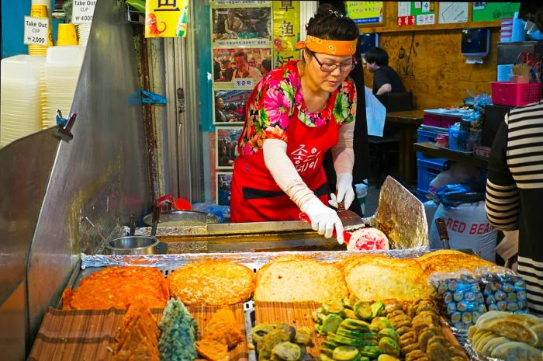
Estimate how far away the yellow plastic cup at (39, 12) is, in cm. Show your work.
Edges: (29, 14), (48, 14)
Actual span ~ 9.7 cm
Apparent span = 48 - 29 = 19 px
Focal length ~ 620 px
Distance = focal length * actual span / apparent span = 620 * 9.7 / 19 = 316.5 cm
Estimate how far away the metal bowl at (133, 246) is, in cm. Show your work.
Edges: (107, 245), (157, 245)
Actual span ~ 22.9 cm
Apparent span = 157 - 107 = 50 px
Distance = focal length * actual span / apparent span = 620 * 22.9 / 50 = 284.0 cm
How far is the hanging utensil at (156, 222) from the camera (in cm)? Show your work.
Edges: (157, 205), (152, 236)
Actual span ~ 16.0 cm
Apparent span = sqrt((157 - 152)**2 + (236 - 205)**2) = 31 px
Distance = focal length * actual span / apparent span = 620 * 16.0 / 31 = 320.0 cm
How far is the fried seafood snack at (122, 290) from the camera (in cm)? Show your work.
Edges: (64, 292), (168, 287)
Actual span ~ 37.1 cm
Apparent span = sqrt((168 - 64)**2 + (292 - 287)**2) = 104 px
Distance = focal length * actual span / apparent span = 620 * 37.1 / 104 = 221.2 cm
